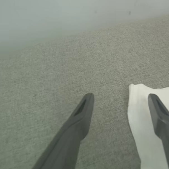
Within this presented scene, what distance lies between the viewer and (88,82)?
134mm

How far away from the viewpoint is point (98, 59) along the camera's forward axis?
0.496ft

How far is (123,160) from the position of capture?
9.1 cm

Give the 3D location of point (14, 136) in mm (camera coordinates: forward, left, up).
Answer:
(116, 54, -42)

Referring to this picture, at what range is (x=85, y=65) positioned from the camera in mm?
149

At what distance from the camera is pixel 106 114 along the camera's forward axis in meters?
0.112

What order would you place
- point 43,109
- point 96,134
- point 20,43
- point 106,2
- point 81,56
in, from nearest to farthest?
point 96,134
point 43,109
point 81,56
point 106,2
point 20,43

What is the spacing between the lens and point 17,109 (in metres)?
0.130

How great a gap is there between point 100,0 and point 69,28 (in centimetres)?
9.4

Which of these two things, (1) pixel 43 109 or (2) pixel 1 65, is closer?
(1) pixel 43 109

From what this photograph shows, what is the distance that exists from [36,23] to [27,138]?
0.897 feet

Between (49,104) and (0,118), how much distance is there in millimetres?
41

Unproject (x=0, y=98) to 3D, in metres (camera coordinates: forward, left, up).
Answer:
(0.141, 0.076, -0.013)

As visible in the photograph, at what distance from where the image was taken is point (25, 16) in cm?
30.5

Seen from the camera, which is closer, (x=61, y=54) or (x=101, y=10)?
(x=61, y=54)

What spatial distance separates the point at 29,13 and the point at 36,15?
1.2 centimetres

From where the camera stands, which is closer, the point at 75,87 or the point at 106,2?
the point at 75,87

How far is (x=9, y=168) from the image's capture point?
0.104 metres

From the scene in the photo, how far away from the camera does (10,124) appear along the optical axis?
0.123 m

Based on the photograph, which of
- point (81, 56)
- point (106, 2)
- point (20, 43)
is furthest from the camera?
point (20, 43)

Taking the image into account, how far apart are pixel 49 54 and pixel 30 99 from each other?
5.9 cm

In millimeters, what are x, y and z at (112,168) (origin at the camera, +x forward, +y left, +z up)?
(90, -19, -60)

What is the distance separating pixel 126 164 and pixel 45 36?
12.96 inches
